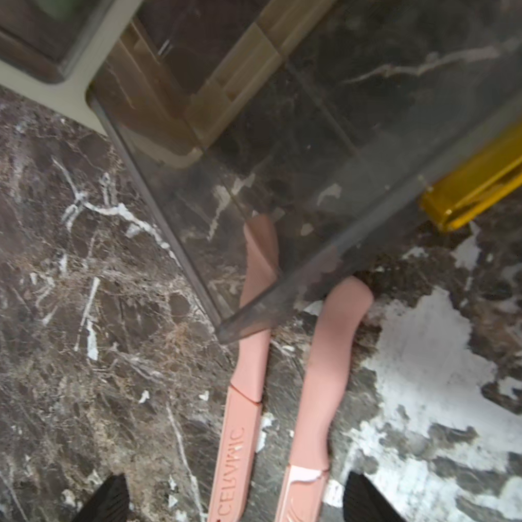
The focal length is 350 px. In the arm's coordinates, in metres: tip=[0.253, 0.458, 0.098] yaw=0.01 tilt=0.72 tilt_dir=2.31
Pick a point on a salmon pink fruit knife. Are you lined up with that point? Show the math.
Salmon pink fruit knife: pixel (347, 303)
Going straight down, the gripper lands at: (318, 424)
Gap right in the picture ~ 0.015 m
Gap up in the picture ~ 0.052 m
Picture right, in the arm's axes = (cos(yaw), sin(yaw)) = (cos(0.01), sin(0.01)) = (1.000, 0.010)
Picture up, in the arm's axes = (-sin(yaw), cos(yaw)) = (-0.010, 1.000)
Move = gap right * picture right + gap up * picture up = 0.015 * (1.000, 0.010) + 0.052 * (-0.010, 1.000) = (0.014, 0.052) m
New position = tip + move = (0.253, 0.458) + (0.014, 0.052) = (0.267, 0.510) m
Length of the move = sqrt(0.014**2 + 0.052**2) = 0.054 m
Lined up (within 0.02 m)? 0.054 >= 0.02, so no
